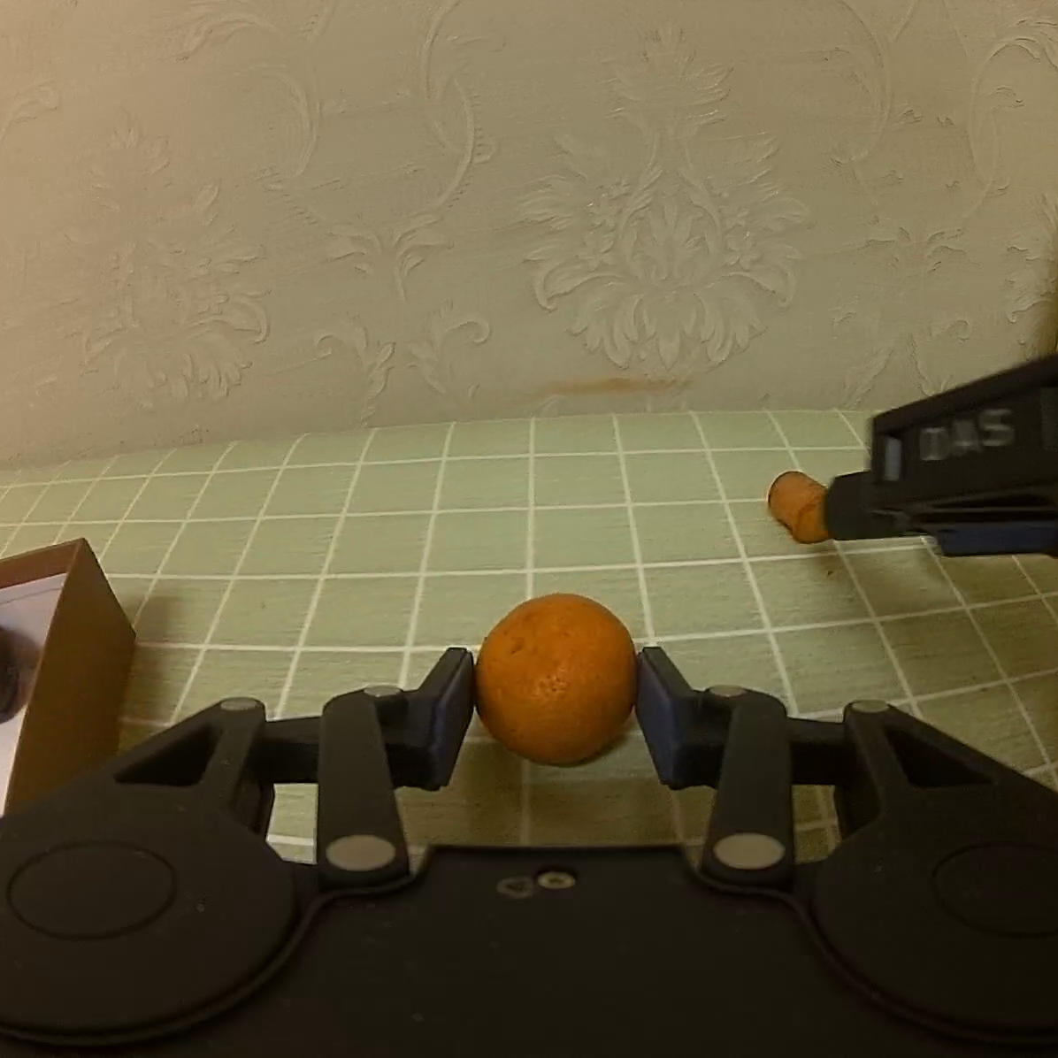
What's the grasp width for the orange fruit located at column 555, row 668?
Something like 3.3 centimetres.
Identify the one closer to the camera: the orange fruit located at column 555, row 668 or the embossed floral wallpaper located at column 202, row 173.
The orange fruit.
